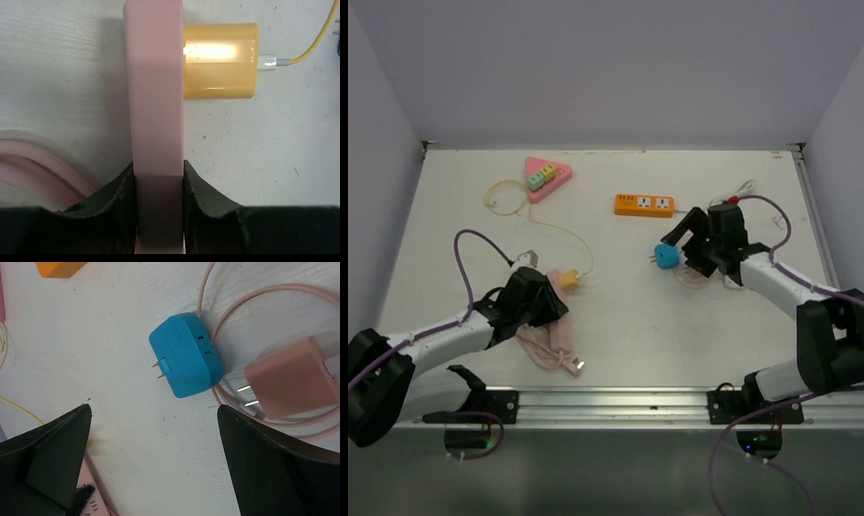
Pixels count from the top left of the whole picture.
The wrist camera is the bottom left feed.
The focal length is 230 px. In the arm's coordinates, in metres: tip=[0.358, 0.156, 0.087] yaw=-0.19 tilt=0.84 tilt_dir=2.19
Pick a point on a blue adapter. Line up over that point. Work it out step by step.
Blue adapter: pixel (186, 355)
Going straight down, the gripper lands at: (194, 388)
Error right in the picture: about -0.006 m
Error up in the picture: about 0.026 m
Picture right, in the arm's axes = (cos(yaw), sin(yaw)) = (cos(-0.19), sin(-0.19)) = (0.982, -0.189)
Picture up, in the arm's axes = (-sin(yaw), cos(yaw)) = (0.189, 0.982)
Move = error right * picture right + error up * picture up = -0.006 * (0.982, -0.189) + 0.026 * (0.189, 0.982) = (-0.001, 0.027) m
Goal = tip + move = (0.358, 0.156) + (-0.001, 0.027) = (0.357, 0.183) m
Length of the move = sqrt((-0.001)^2 + 0.027^2) = 0.027 m
Lined up before moving (within 0.02 m)? 0.027 >= 0.02, so no
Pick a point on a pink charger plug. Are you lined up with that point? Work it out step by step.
Pink charger plug: pixel (289, 385)
Going straight down, the gripper lands at: (194, 388)
Error right in the picture: about 0.067 m
Error up in the picture: about 0.018 m
Picture right, in the arm's axes = (cos(yaw), sin(yaw)) = (cos(-0.19), sin(-0.19)) = (0.982, -0.189)
Picture up, in the arm's axes = (-sin(yaw), cos(yaw)) = (0.189, 0.982)
Move = error right * picture right + error up * picture up = 0.067 * (0.982, -0.189) + 0.018 * (0.189, 0.982) = (0.069, 0.005) m
Goal = tip + move = (0.358, 0.156) + (0.069, 0.005) = (0.427, 0.161) m
Length of the move = sqrt(0.069^2 + 0.005^2) = 0.069 m
Lined up (within 0.02 m)? 0.069 >= 0.02, so no
